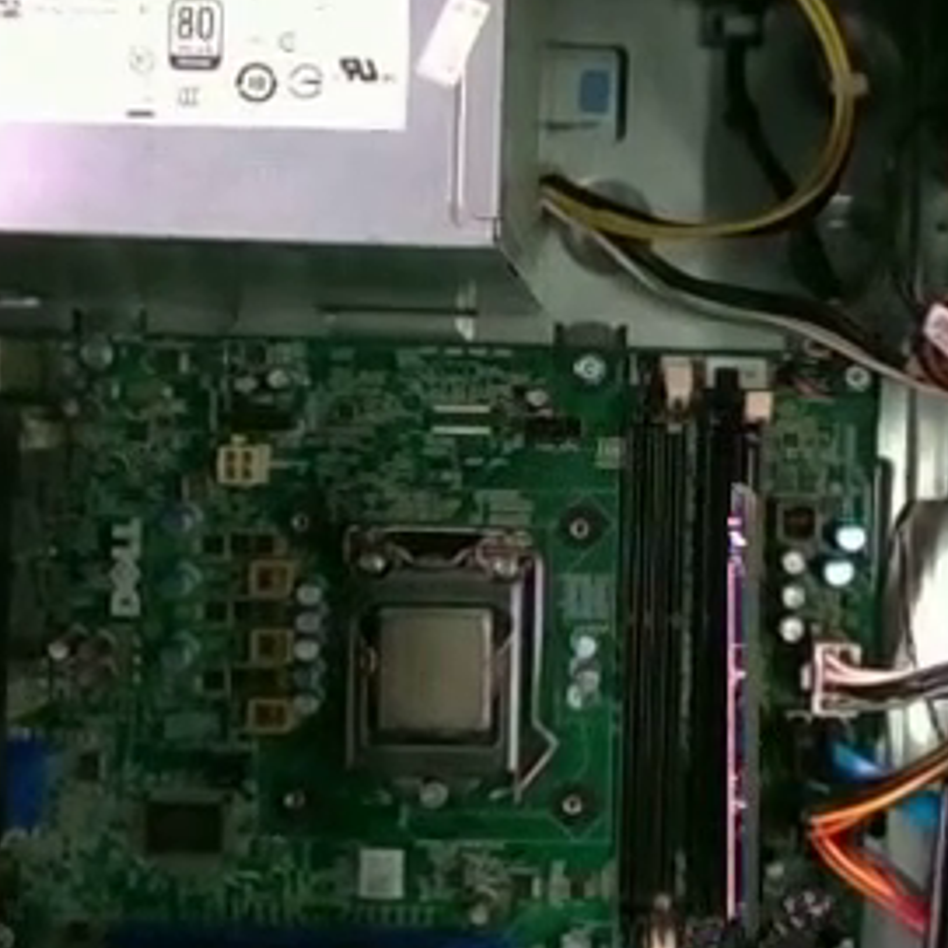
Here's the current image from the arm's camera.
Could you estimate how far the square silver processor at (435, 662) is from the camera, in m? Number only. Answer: 0.369
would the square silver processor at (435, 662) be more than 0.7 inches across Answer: Yes
